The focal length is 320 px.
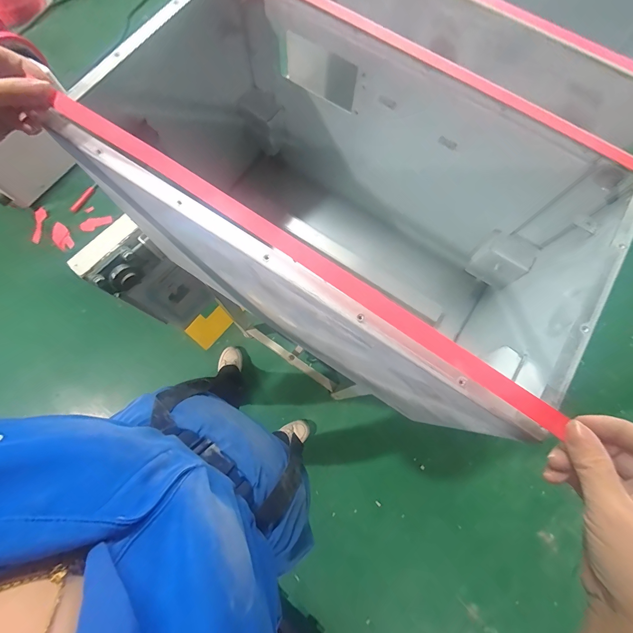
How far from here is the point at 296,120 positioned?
0.54 m

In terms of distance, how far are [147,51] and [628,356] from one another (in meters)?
2.00

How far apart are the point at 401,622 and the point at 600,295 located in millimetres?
1361

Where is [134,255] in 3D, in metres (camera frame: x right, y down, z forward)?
(-0.351, -0.118, 0.613)

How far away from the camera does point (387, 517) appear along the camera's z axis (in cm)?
122.2

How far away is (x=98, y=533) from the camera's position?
0.18 m

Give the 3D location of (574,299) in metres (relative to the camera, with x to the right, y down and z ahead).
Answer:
(0.256, -0.017, 0.315)

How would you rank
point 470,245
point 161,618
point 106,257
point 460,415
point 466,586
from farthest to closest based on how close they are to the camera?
point 466,586, point 106,257, point 470,245, point 460,415, point 161,618

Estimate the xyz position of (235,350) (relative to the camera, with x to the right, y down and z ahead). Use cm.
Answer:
(-32.0, 13.5, 124.9)

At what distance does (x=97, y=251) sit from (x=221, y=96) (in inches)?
14.08

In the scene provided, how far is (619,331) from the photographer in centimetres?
153.3

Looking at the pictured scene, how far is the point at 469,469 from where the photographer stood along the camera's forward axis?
1.16 meters

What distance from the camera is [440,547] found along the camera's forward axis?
3.836 ft

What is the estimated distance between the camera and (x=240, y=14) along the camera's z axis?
1.366 ft

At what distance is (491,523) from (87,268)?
152.0 centimetres

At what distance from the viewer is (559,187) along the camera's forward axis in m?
0.38

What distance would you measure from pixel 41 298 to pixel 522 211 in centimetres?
145.1

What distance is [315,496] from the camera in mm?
1185

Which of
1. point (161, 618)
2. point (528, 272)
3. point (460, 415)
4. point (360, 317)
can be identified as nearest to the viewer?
point (161, 618)

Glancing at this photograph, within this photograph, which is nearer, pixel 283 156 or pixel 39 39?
pixel 283 156

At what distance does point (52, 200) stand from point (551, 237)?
883 millimetres

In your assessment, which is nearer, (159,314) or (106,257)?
(106,257)

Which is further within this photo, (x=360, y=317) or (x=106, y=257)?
(x=106, y=257)
